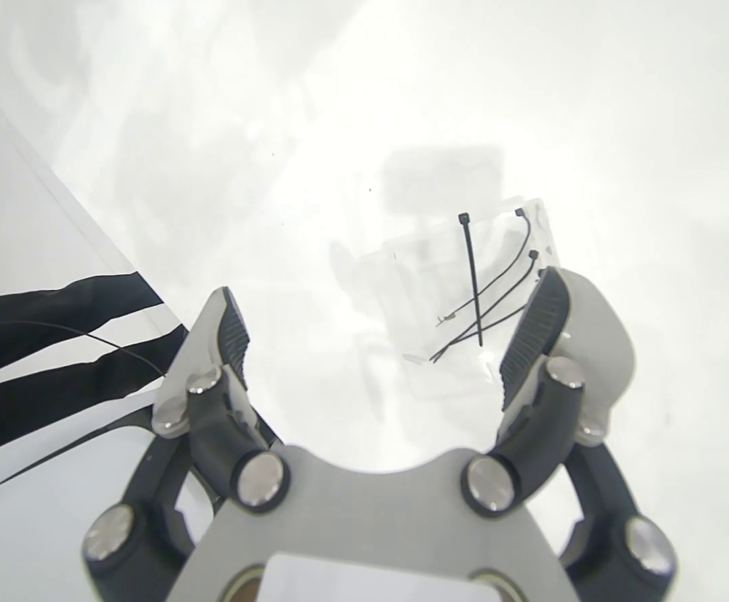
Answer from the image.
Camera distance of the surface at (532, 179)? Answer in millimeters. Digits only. 155
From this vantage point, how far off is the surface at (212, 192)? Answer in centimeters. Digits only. 24.0
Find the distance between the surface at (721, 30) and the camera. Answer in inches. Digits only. 4.3
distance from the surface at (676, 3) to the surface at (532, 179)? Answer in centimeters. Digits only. 8.9
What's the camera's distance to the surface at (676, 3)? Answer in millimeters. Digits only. 111
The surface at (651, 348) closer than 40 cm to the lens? yes
